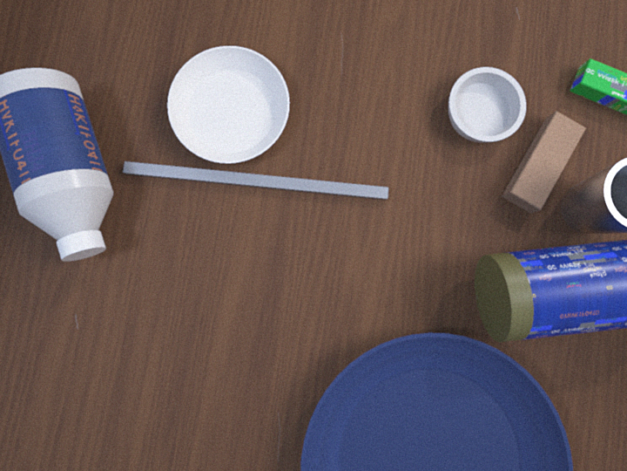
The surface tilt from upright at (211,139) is 90°.
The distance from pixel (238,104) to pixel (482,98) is 203 millimetres.
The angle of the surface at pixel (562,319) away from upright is 56°.
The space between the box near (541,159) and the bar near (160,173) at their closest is 94 millimetres.
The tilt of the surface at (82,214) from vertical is 37°.
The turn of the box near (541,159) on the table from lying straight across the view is 59°.
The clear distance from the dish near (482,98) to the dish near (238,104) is 128 millimetres.
